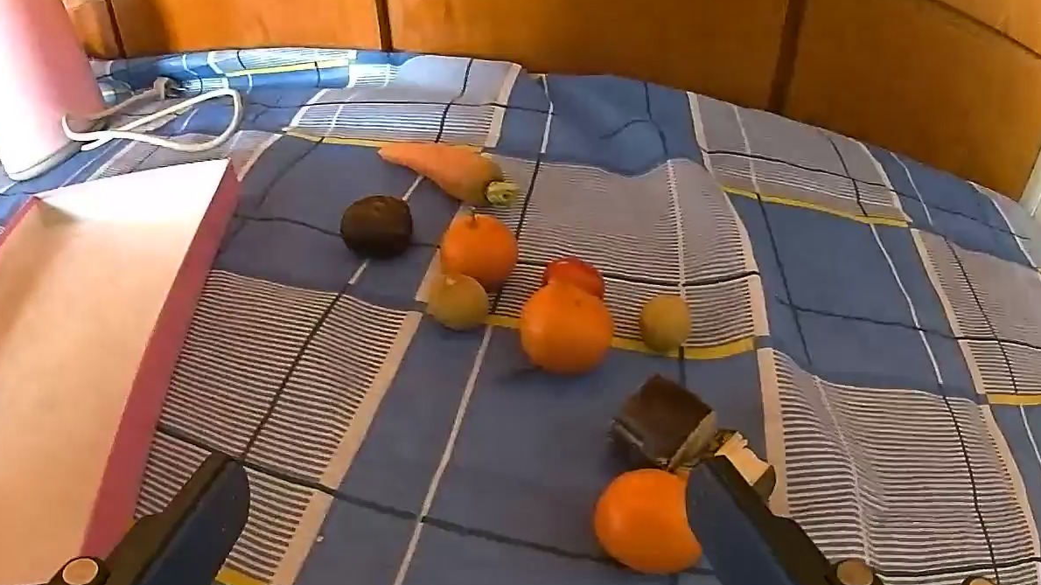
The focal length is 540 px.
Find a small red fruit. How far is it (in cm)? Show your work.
Pixel: (572, 270)
Opposite edges: (545, 268), (602, 282)
Apparent span = √((602 − 545)² + (282 − 268)²) = 59 px
True span ≈ 2.8 cm
Distance = focal length × true span ÷ apparent span = 540 × 2.8 ÷ 59 = 25.6 cm
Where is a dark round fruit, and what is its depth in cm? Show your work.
Pixel: (378, 227)
Opposite edges: (340, 226), (412, 226)
Apparent span = 412 − 340 = 72 px
True span ≈ 4.0 cm
Distance = focal length × true span ÷ apparent span = 540 × 4.0 ÷ 72 = 30.0 cm
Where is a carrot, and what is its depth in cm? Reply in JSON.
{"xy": [460, 171], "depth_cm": 32.0}
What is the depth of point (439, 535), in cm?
17.7
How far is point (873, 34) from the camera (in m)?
0.349
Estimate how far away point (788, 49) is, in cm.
39.3
